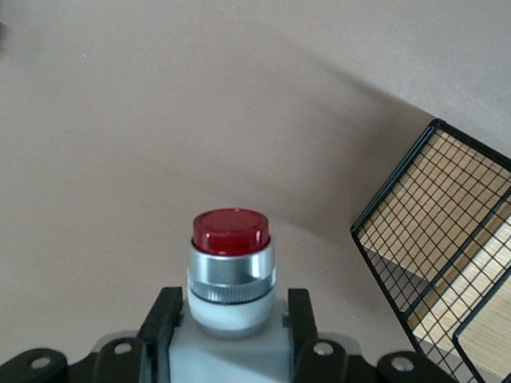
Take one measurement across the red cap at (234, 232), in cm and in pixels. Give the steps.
Actual span ≈ 2.3 cm
Edges: (194, 232), (268, 232)
Span in the image = 268 - 194 = 74 px
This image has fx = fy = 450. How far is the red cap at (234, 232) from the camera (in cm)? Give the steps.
Distance = focal length · actual span / span in the image = 450 · 2.3 / 74 = 14.0 cm
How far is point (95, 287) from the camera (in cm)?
50.9
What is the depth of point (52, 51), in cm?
41.8
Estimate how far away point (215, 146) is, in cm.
46.2
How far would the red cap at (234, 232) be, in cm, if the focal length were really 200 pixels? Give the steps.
Distance = focal length · actual span / span in the image = 200 · 2.3 / 74 = 6.2 cm
